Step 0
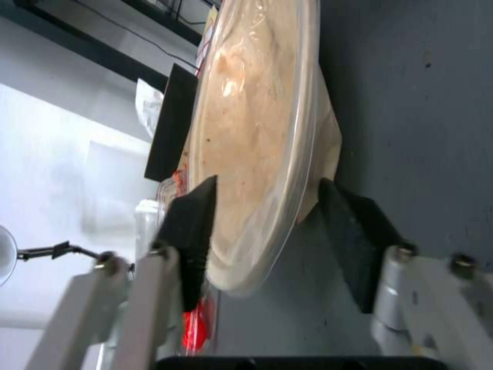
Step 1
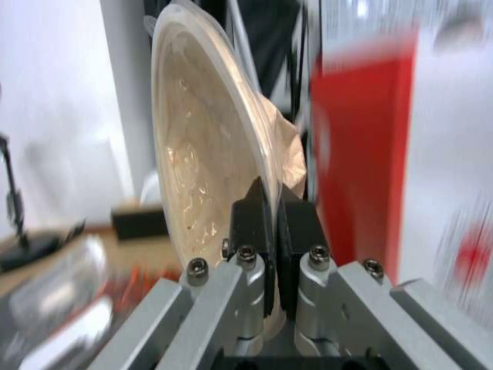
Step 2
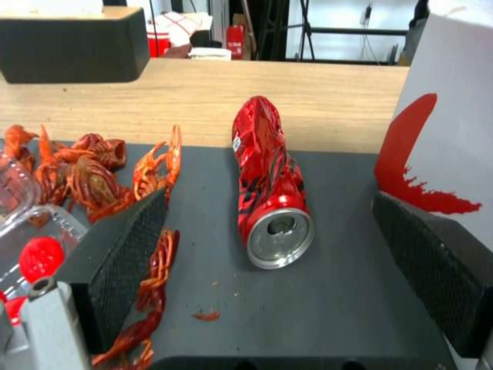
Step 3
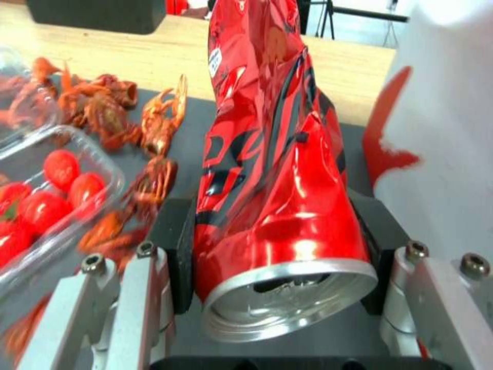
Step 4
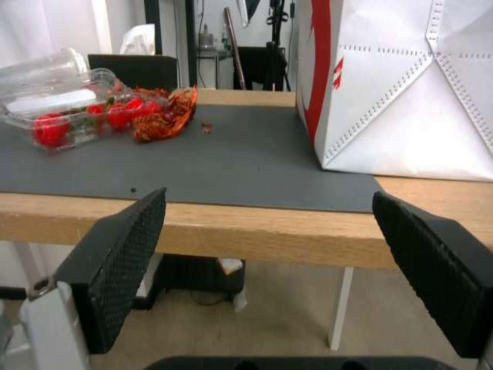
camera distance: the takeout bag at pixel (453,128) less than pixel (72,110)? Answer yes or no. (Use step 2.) Yes.
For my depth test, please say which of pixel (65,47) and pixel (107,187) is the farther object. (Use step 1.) pixel (107,187)
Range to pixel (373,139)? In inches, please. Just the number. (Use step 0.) 5.6
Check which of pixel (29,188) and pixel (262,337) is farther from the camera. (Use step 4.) pixel (262,337)
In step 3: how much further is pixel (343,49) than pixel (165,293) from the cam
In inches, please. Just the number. 15.8
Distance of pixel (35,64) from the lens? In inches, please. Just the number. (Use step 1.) 27.6
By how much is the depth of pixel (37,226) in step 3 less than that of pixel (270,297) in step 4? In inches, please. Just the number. 39.3
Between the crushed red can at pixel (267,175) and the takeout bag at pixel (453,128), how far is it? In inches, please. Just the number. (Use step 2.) 5.0
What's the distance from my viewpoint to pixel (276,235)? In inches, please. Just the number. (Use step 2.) 7.8
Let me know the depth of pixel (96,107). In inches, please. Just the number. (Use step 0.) 28.9
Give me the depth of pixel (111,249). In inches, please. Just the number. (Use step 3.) 7.3
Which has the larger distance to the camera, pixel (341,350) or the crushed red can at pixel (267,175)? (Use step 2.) crushed red can at pixel (267,175)
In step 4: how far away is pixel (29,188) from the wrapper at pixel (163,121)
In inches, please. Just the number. 6.9
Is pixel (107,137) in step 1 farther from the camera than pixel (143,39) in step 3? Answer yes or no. Yes.
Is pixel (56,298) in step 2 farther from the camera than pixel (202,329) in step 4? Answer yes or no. No.
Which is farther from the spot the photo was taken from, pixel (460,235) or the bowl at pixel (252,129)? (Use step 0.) bowl at pixel (252,129)
